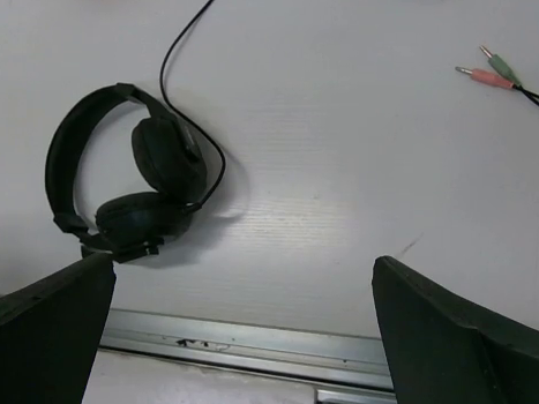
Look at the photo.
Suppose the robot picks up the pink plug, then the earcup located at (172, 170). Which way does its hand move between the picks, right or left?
Left
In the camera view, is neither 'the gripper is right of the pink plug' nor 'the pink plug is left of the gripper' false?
No
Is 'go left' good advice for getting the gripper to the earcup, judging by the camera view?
Yes
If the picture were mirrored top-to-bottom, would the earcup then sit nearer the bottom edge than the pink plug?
No
